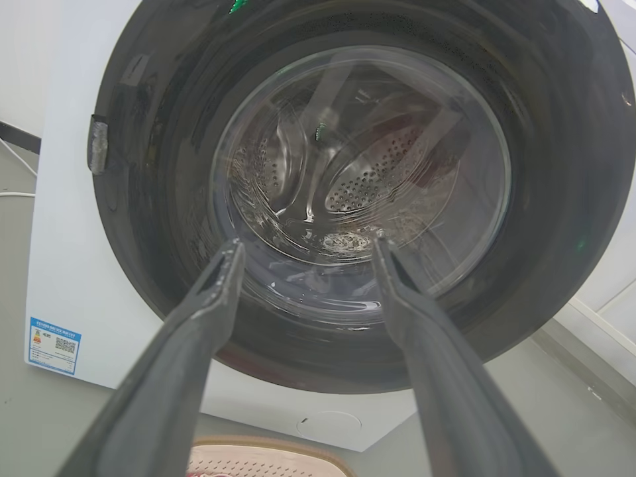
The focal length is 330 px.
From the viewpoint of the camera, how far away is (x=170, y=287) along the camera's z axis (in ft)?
1.198

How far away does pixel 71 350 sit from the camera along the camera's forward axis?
472mm

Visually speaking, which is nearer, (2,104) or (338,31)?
(338,31)

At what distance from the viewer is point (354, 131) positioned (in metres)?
0.343

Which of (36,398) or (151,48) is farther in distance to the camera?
(36,398)

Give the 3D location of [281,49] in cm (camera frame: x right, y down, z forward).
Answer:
(-3.0, -15.5, 26.0)

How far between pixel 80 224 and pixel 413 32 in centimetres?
38.4

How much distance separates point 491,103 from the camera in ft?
0.919

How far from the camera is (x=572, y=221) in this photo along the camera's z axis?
31.4 cm

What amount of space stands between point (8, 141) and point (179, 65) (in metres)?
0.991

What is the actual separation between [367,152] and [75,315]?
1.425 feet

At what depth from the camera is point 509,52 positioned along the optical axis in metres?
0.245

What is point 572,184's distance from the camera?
0.973 feet

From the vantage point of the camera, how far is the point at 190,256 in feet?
1.173

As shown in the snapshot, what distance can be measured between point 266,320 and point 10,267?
615mm

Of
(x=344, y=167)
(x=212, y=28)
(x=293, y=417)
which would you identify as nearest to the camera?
(x=212, y=28)

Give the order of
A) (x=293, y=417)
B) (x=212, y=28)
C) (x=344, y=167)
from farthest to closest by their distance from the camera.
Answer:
(x=293, y=417), (x=344, y=167), (x=212, y=28)

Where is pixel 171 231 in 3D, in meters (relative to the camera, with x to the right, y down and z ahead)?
(-0.150, -0.007, 0.335)

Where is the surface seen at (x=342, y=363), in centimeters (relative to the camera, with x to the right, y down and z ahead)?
(3.3, 16.3, 43.0)

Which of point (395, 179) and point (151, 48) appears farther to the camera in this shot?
point (395, 179)

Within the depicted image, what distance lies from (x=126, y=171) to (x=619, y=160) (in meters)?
0.436

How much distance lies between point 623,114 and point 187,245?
41.7 cm

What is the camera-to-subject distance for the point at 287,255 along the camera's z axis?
0.423 m
